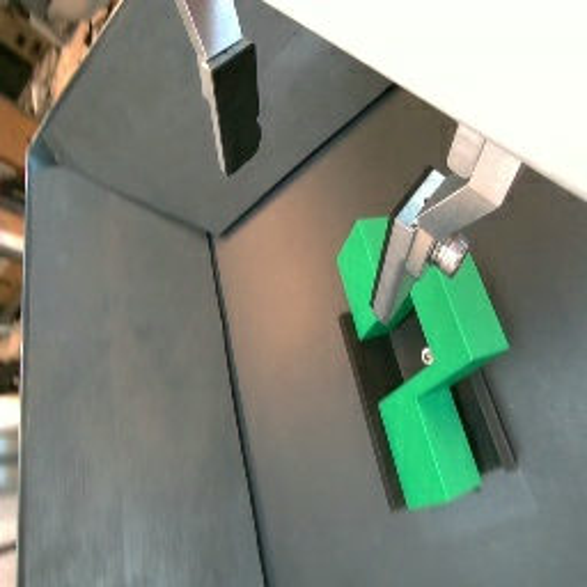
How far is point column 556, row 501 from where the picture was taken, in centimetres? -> 23.7 centimetres.
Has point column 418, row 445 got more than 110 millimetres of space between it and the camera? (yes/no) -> Yes.
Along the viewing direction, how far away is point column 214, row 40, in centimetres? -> 13.5 centimetres.
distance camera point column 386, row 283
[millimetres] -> 129 millimetres.
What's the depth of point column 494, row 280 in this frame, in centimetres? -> 27.7 centimetres.
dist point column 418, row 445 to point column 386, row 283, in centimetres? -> 14.7 centimetres.
